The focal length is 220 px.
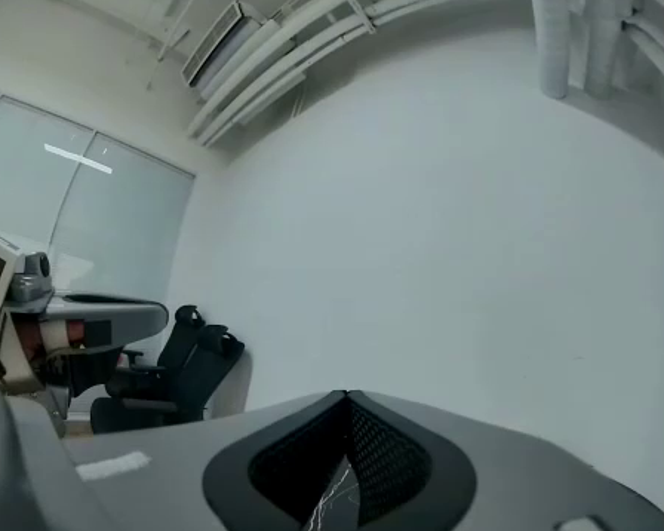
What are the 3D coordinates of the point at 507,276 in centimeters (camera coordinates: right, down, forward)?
(51.1, 2.4, 54.3)

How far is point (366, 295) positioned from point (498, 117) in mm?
873

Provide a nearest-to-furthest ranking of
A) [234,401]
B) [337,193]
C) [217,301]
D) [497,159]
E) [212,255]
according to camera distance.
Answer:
[497,159]
[337,193]
[234,401]
[217,301]
[212,255]

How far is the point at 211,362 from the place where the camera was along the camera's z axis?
1148 mm

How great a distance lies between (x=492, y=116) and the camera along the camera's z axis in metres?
0.67

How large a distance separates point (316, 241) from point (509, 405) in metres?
0.98

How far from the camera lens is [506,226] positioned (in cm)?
57.6

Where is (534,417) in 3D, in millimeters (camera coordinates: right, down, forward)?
(549, 409, 388)

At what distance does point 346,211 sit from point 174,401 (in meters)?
1.48

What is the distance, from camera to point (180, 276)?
1.81 metres

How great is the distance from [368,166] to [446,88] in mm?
541

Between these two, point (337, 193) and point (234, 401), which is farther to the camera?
point (234, 401)

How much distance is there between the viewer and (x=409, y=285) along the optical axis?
28.70 inches

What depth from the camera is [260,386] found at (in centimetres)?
107.7

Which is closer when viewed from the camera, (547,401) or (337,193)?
(547,401)

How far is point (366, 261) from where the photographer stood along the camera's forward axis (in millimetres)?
862

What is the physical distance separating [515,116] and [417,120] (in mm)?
411

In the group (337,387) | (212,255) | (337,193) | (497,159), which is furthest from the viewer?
(212,255)

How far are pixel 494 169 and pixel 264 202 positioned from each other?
50.94 inches

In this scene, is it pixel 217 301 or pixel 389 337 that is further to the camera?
pixel 217 301

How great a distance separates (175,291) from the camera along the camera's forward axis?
1.78 m

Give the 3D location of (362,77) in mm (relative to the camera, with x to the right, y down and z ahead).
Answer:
(168, -1208, 1221)

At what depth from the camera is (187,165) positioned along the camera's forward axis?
1919 mm
